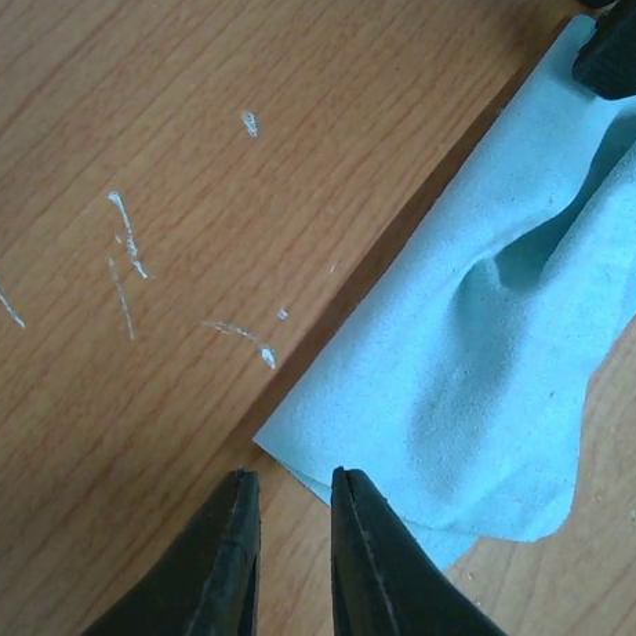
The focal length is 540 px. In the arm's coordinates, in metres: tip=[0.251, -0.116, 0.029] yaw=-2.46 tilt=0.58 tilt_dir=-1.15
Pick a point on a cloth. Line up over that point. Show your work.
Cloth: pixel (513, 348)
Spot straight below the gripper: (278, 479)
Gap right in the picture ≈ 0.050 m
Gap up in the picture ≈ 0.027 m
Picture right, in the arm's axes = (cos(yaw), sin(yaw)) = (cos(-2.46), sin(-2.46)) = (-0.777, -0.630)
Picture up, in the arm's axes = (-sin(yaw), cos(yaw)) = (0.630, -0.777)
Move = gap right · picture right + gap up · picture up = 0.050 · (-0.777, -0.630) + 0.027 · (0.630, -0.777) = (-0.022, -0.052) m
Target = tip + move = (0.251, -0.116) + (-0.022, -0.052) = (0.229, -0.168) m
Distance to move = √((-0.022)² + (-0.052)²) = 0.056 m
Lined up before the move (within 0.02 m)? 0.056 ≥ 0.02, so no
